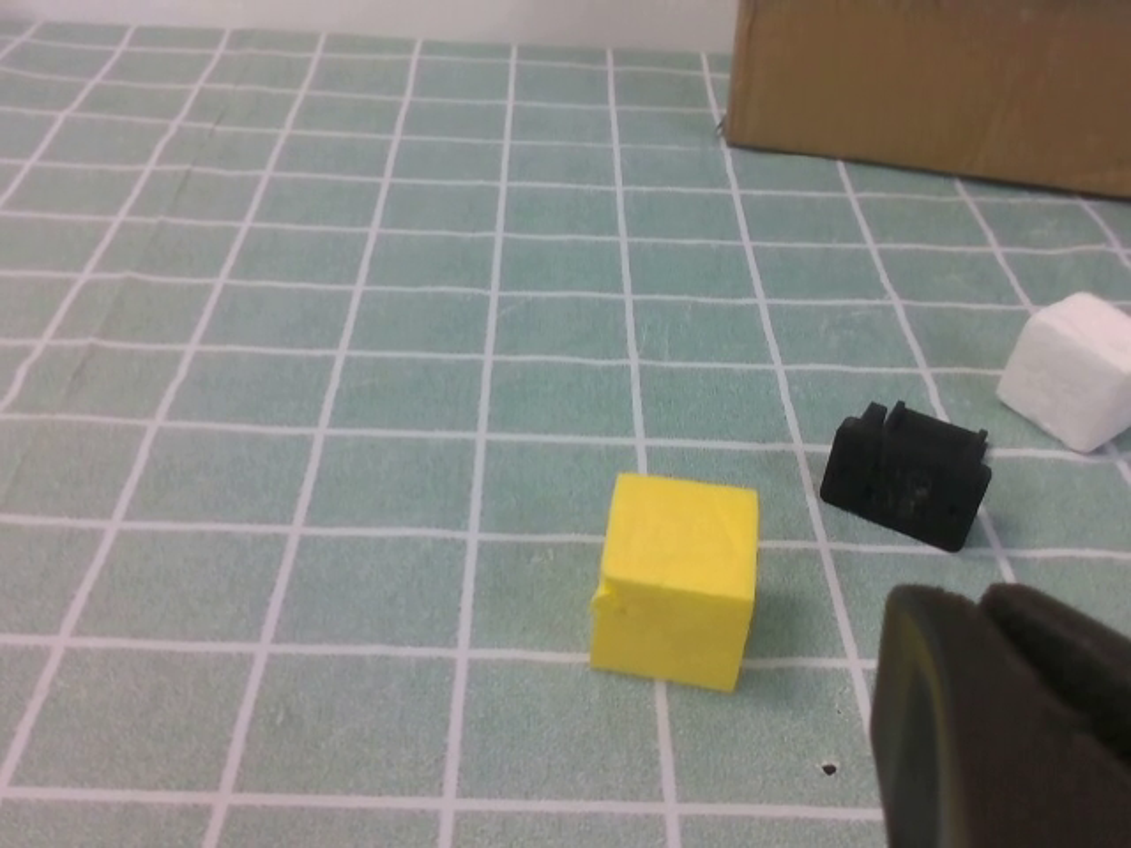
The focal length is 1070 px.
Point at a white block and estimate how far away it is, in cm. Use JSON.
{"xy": [1070, 370], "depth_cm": 31.9}
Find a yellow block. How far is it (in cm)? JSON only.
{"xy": [675, 576], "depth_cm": 23.9}
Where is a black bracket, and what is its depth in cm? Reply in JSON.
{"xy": [905, 479], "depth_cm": 29.1}
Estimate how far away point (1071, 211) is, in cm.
44.4
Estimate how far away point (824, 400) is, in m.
0.34
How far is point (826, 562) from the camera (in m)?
0.29
